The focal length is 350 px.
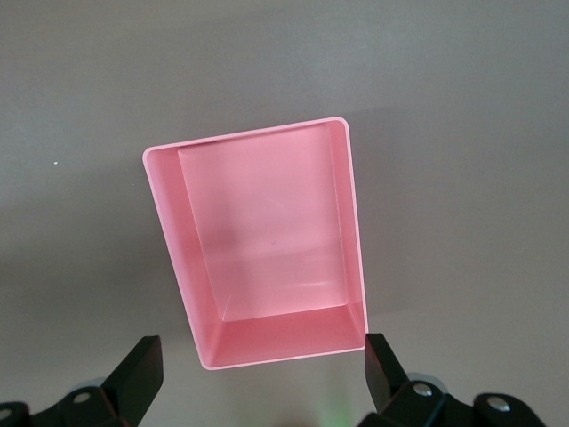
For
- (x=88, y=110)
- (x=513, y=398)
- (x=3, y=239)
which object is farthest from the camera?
(x=3, y=239)

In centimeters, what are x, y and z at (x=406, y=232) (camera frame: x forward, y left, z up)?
(53.3, -18.7, -2.7)

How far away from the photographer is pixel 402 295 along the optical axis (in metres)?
0.57

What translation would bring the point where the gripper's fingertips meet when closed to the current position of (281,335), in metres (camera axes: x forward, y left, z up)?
(0.365, -0.003, -0.126)

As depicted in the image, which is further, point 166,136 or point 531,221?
point 531,221

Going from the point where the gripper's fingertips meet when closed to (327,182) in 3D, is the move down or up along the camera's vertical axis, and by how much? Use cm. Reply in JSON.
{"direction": "up", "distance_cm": 10.7}

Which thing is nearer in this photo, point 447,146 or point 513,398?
point 513,398

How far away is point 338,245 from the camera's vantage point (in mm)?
538

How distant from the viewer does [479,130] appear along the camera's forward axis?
48.7cm

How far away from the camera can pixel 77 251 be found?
1.758 ft

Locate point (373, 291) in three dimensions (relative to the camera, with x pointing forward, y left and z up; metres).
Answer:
(0.565, -0.144, -0.125)

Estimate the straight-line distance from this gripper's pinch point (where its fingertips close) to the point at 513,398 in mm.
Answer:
101

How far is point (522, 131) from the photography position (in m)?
0.49

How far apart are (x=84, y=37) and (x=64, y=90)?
0.08m

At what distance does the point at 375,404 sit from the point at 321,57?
0.43 meters

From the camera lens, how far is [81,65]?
0.46 meters

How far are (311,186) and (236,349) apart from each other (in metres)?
0.27

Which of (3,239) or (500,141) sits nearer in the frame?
(500,141)

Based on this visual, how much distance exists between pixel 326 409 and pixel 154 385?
594 millimetres

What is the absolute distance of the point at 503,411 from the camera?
3.58 inches

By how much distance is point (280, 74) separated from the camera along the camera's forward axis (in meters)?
0.46

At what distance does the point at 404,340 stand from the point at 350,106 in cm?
40.4

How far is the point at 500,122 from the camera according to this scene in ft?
1.58

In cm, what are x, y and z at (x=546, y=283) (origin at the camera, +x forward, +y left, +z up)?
(56.3, -43.0, -11.3)

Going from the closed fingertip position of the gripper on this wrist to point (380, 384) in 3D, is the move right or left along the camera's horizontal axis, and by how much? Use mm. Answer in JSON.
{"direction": "right", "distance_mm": 45}

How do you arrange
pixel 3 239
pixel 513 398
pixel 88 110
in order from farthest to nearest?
pixel 3 239 > pixel 88 110 > pixel 513 398

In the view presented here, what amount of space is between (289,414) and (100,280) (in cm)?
41.7
